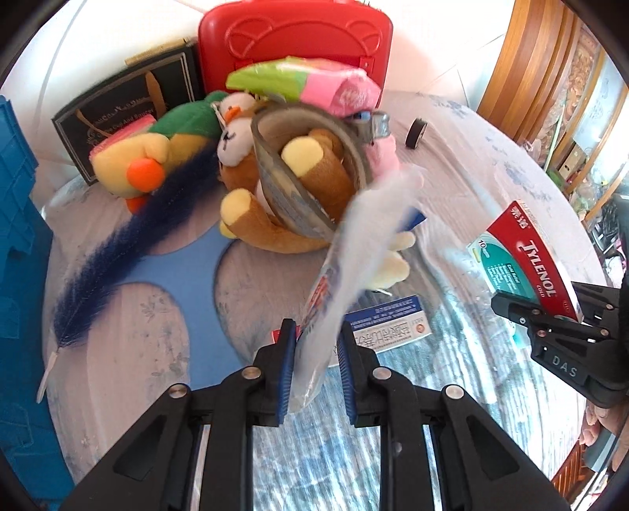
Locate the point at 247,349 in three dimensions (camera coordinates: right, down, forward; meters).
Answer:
(-0.058, 0.075, 0.199)

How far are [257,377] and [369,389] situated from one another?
38 millimetres

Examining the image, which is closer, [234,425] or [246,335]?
[234,425]

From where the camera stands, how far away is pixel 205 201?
0.27 m

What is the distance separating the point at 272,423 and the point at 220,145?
216mm

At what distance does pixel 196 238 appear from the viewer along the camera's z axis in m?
0.25

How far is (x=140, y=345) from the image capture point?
0.611ft

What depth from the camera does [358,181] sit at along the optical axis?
0.16 metres

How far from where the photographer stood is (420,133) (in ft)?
1.09

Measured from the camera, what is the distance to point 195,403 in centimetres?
6.4

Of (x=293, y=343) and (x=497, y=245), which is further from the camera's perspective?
(x=497, y=245)

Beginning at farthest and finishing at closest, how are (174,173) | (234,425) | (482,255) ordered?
(174,173), (482,255), (234,425)

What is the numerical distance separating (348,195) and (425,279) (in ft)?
0.46

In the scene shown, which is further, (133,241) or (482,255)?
(133,241)

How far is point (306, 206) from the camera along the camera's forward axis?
15.0 centimetres

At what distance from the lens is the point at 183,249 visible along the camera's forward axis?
0.24 metres

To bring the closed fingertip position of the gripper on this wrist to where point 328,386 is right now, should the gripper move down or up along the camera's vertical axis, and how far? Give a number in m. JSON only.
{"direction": "down", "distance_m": 0.069}

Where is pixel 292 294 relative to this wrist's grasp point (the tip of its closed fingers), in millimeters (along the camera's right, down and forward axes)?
(-20, -7, 96)

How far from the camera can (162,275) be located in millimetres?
220

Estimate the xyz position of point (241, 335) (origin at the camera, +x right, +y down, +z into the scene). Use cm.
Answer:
(-6.5, 6.3, 20.5)

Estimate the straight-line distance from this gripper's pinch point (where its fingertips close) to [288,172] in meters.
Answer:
0.10

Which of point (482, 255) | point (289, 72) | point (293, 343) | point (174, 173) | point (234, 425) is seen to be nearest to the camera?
point (234, 425)

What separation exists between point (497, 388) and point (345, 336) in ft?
0.75

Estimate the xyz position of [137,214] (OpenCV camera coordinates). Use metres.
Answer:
(-0.206, -0.060, 0.222)

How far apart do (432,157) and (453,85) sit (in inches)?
20.53

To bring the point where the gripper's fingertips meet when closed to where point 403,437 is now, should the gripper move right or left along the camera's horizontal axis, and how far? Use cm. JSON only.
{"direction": "right", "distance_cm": 2.3}

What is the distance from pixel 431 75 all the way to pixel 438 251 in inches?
25.31
